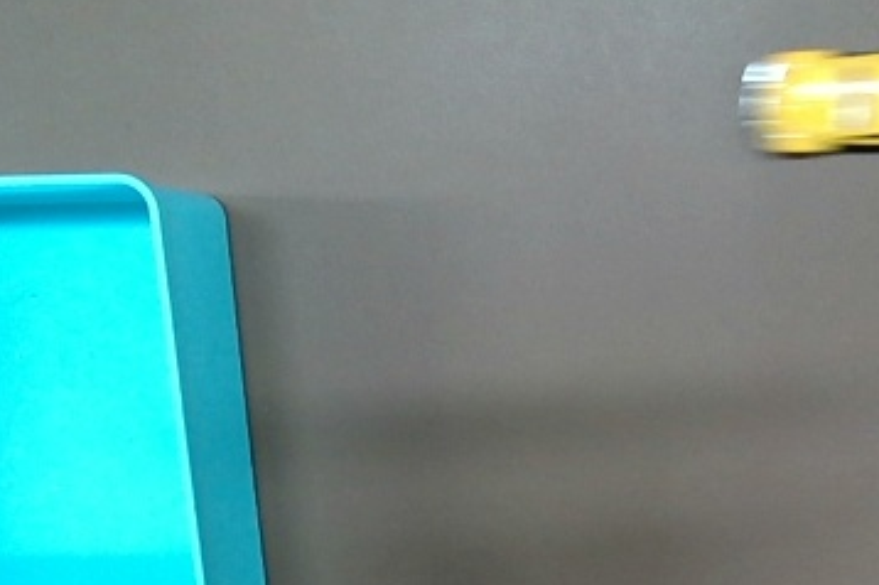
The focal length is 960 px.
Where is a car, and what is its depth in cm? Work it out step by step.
Pixel: (875, 102)
Edges: (875, 53), (877, 149)
Size in the image = √((877 - 875)² + (149 - 53)²) = 96 px
Real size ≈ 4.6 cm
Depth = focal length × real size / size in the image = 960 × 4.6 / 96 = 46.0 cm
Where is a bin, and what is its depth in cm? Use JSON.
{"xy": [224, 492], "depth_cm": 46.0}
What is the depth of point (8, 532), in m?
0.533
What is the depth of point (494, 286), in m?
0.499
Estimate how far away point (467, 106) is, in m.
0.475
